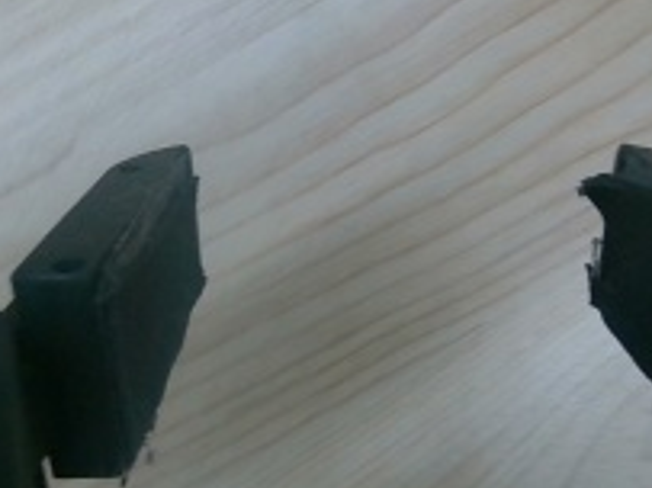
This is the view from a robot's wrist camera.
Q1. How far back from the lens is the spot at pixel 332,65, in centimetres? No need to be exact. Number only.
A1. 17

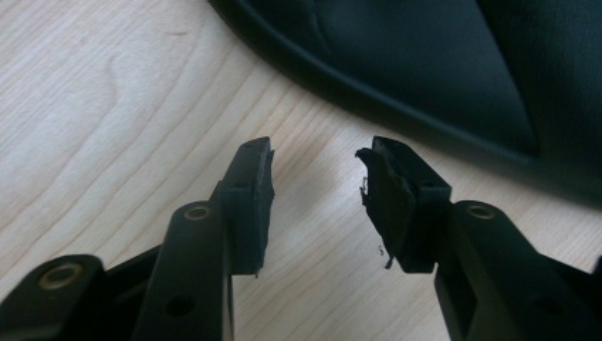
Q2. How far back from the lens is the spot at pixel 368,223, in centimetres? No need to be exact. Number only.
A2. 14

